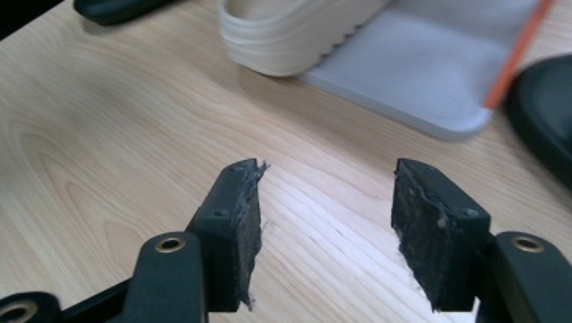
What is the distance between the camera and the surface at <214, 94> in cm? Digits only.
30.3
How far does the surface at <399, 14> sit from the surface at <159, 245> in cm? Digits only.
30.6
Need depth of the surface at <172, 261> from the camera. Answer in cm. Digits only.
6.5
